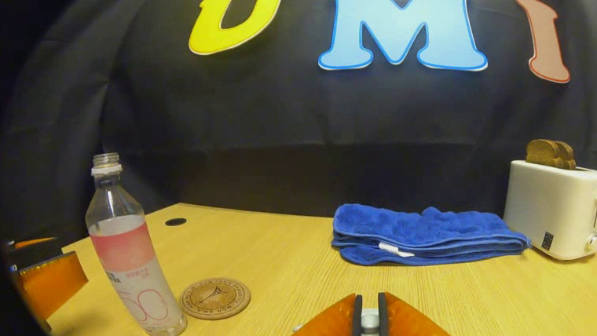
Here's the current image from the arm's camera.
Could you estimate how far the teapot lid near (370, 324) is from the camera? Answer in a sentence.

From the viewpoint of this photo, the teapot lid near (370, 324) is 9.4 cm away.

Could you estimate how far the spot at pixel (510, 220) is from the camera? Answer in a sentence.

From the viewpoint of this photo, the spot at pixel (510, 220) is 36.0 cm away.

Could you estimate how far the spot at pixel (540, 295) is from the camera? Answer in a sentence.

From the viewpoint of this photo, the spot at pixel (540, 295) is 15.0 cm away.

Could you estimate how far the spot at pixel (339, 294) is from the camera? Answer in a sentence.

From the viewpoint of this photo, the spot at pixel (339, 294) is 25.6 cm away.

Could you estimate how far the spot at pixel (290, 277) is from the camera? Answer in a sentence.

From the viewpoint of this photo, the spot at pixel (290, 277) is 30.5 cm away.

Could you estimate how far the spot at pixel (347, 243) is from the camera? Answer in a sentence.

From the viewpoint of this photo, the spot at pixel (347, 243) is 37.7 cm away.

Which has more distance from the camera: the spot at pixel (325, 322) or the spot at pixel (238, 332)? Answer in a sentence.

Of the spot at pixel (238, 332) and the spot at pixel (325, 322), the camera is farther from the spot at pixel (238, 332).

